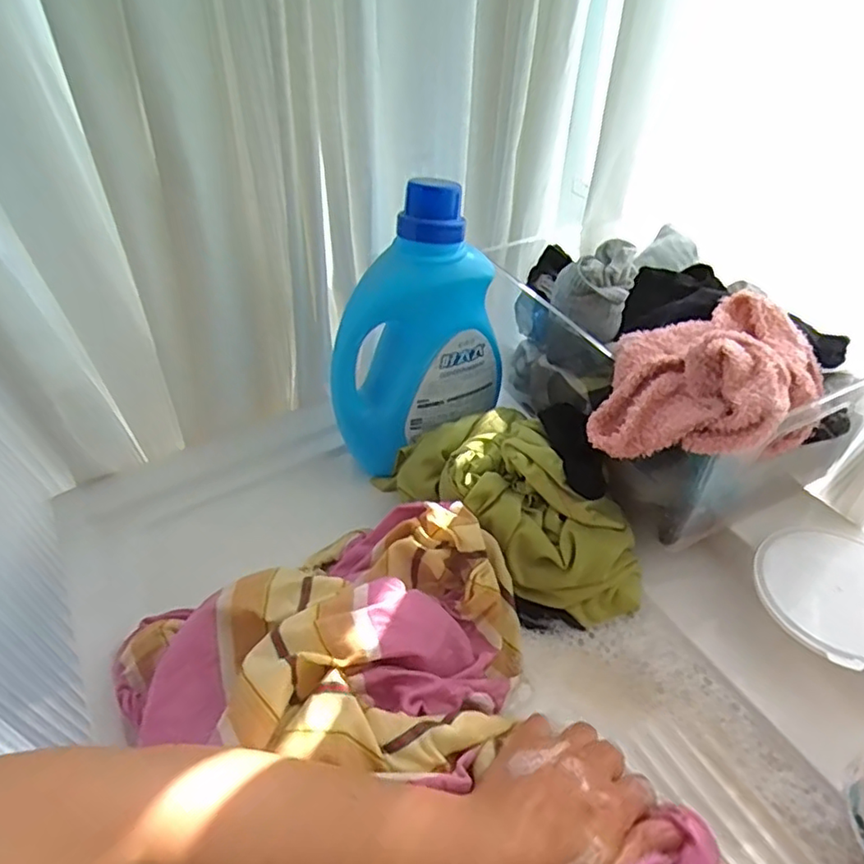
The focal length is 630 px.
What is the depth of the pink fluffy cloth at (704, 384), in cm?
46.9
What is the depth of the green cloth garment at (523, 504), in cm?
57.3
